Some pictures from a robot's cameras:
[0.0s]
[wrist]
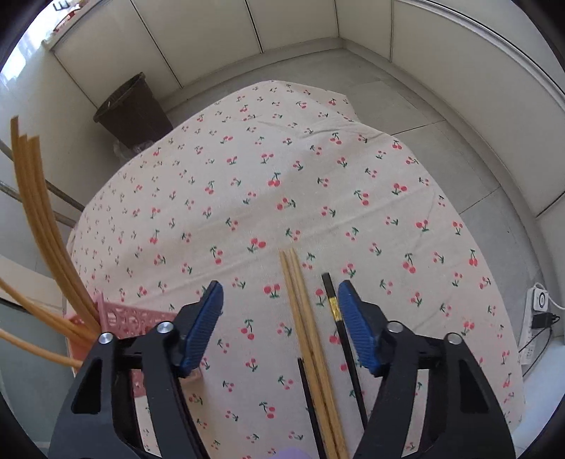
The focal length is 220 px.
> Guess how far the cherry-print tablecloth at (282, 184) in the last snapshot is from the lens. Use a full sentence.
The z-distance from the camera to the cherry-print tablecloth at (282, 184) in the last snapshot is 211 mm.
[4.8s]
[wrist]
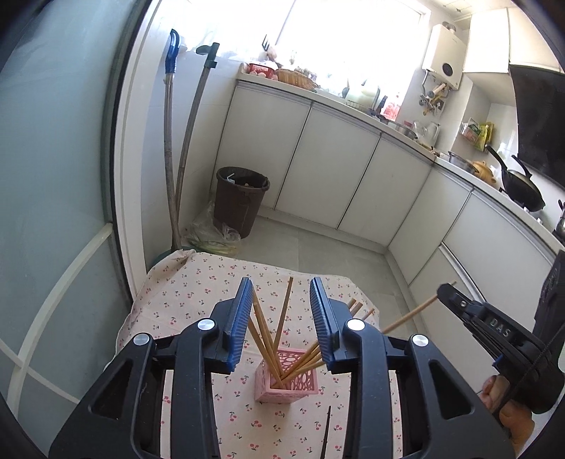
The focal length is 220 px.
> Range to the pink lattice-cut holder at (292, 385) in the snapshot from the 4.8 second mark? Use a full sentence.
Along the camera's viewing axis, the pink lattice-cut holder at (292, 385) in the snapshot from the 4.8 second mark is 304 mm out.
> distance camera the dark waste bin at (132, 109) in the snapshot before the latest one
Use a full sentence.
The camera is separated from the dark waste bin at (132, 109) in the snapshot before the latest one by 528 mm.
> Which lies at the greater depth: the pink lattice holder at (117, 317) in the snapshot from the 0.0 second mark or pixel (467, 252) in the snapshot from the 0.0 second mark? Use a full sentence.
Of the pair the pink lattice holder at (117, 317) in the snapshot from the 0.0 second mark and pixel (467, 252) in the snapshot from the 0.0 second mark, the one farther out is pixel (467, 252) in the snapshot from the 0.0 second mark.
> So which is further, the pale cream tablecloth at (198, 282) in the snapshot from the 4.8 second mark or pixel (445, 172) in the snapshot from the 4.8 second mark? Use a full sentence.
When the pale cream tablecloth at (198, 282) in the snapshot from the 4.8 second mark and pixel (445, 172) in the snapshot from the 4.8 second mark are compared by camera distance, the farther is pixel (445, 172) in the snapshot from the 4.8 second mark.
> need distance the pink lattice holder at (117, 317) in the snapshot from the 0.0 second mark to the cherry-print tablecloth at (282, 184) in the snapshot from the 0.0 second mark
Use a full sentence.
The segment joining the pink lattice holder at (117, 317) in the snapshot from the 0.0 second mark and the cherry-print tablecloth at (282, 184) in the snapshot from the 0.0 second mark has a length of 185 mm.
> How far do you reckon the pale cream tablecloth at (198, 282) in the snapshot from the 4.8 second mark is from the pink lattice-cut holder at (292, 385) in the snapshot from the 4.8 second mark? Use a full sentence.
Measured in 3D, the distance from the pale cream tablecloth at (198, 282) in the snapshot from the 4.8 second mark to the pink lattice-cut holder at (292, 385) in the snapshot from the 4.8 second mark is 302 mm.
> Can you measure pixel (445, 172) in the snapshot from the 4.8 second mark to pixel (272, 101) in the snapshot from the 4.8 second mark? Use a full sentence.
Pixel (445, 172) in the snapshot from the 4.8 second mark and pixel (272, 101) in the snapshot from the 4.8 second mark sit about 1001 mm from each other.
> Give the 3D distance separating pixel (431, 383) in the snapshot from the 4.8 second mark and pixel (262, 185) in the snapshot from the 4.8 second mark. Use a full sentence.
The distance of pixel (431, 383) in the snapshot from the 4.8 second mark from pixel (262, 185) in the snapshot from the 4.8 second mark is about 1086 mm.
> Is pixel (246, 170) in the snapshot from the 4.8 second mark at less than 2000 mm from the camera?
yep
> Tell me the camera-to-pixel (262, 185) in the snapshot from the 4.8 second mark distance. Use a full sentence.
From the lens, pixel (262, 185) in the snapshot from the 4.8 second mark is about 1082 mm away.
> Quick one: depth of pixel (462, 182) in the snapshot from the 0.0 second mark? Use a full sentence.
Along the camera's viewing axis, pixel (462, 182) in the snapshot from the 0.0 second mark is 434 mm out.
